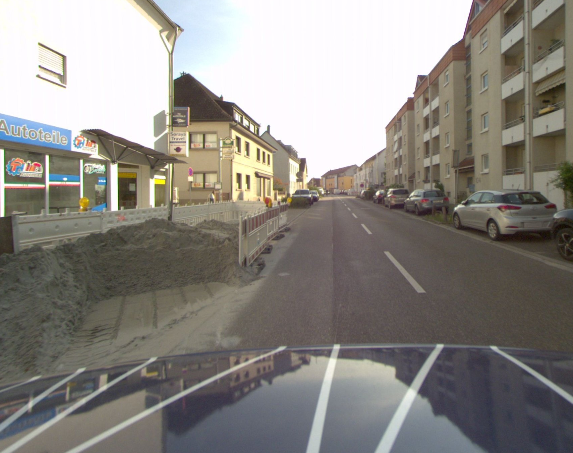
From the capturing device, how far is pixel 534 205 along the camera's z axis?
7498 mm

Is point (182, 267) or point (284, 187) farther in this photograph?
point (284, 187)

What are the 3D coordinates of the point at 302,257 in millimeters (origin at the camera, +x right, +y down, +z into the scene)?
(476, 761, 7905)

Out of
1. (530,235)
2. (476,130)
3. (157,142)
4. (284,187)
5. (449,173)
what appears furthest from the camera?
(284,187)

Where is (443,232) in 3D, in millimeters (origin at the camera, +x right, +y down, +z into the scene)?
(5870, 241, 10661)

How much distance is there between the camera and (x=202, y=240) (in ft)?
21.3

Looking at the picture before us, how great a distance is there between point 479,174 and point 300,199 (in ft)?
46.5

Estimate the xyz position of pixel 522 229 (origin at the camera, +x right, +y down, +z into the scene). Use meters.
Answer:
(6.27, 0.12, 7.24)

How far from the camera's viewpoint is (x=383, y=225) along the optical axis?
13.0 meters

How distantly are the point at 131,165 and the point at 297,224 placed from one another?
7.28 meters

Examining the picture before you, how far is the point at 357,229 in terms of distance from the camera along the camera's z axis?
12017mm

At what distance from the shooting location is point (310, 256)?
26.2 feet

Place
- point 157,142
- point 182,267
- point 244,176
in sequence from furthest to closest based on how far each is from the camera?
point 244,176, point 157,142, point 182,267

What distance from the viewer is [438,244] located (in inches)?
335

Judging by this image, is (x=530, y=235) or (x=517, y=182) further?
(x=517, y=182)

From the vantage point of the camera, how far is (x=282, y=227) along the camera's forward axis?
11.5 meters

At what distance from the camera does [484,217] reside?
323 inches

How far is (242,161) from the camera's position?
27.9 metres

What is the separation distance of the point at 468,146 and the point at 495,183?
7081 millimetres

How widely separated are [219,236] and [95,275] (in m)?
2.53

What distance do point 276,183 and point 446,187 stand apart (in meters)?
28.7

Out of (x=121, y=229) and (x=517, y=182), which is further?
(x=517, y=182)

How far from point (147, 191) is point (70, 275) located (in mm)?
9654
